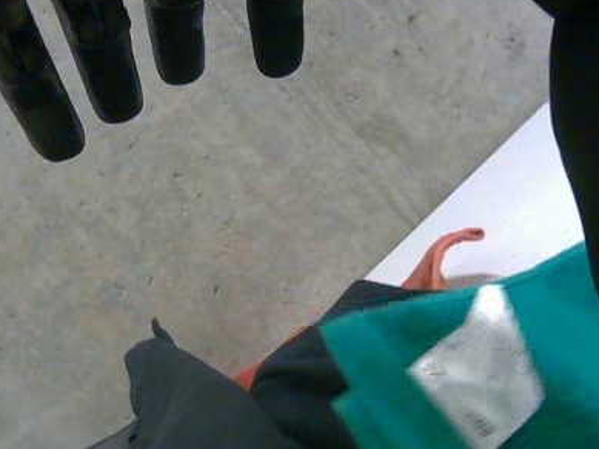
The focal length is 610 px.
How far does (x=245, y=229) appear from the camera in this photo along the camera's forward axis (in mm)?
624

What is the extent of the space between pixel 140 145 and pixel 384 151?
0.826ft

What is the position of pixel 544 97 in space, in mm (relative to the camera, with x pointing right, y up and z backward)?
(274, 141, -696)

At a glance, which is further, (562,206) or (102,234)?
(102,234)

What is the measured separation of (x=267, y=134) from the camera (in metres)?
0.628

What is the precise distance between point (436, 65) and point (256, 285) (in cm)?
30.5

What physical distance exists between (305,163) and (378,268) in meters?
0.133

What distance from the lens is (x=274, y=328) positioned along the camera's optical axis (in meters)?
0.630

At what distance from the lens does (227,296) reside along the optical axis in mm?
620

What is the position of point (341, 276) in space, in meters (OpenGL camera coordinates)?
(0.044, -0.056, -0.646)

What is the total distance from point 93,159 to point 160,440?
1.202 ft

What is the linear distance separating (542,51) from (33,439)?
2.239 feet

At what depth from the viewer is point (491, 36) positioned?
0.681 metres

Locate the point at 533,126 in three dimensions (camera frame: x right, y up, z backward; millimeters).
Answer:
(245, 102, -649)

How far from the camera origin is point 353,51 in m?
0.648

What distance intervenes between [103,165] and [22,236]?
10.4 centimetres

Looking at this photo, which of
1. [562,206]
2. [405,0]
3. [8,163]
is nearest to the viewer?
[562,206]

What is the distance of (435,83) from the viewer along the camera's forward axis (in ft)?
2.189

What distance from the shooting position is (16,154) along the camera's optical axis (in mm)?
576

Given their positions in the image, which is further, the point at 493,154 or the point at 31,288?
the point at 493,154

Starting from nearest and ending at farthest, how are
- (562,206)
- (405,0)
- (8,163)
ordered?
1. (562,206)
2. (8,163)
3. (405,0)

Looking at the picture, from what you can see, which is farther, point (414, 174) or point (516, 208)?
point (414, 174)

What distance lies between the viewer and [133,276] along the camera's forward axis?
60.0 centimetres
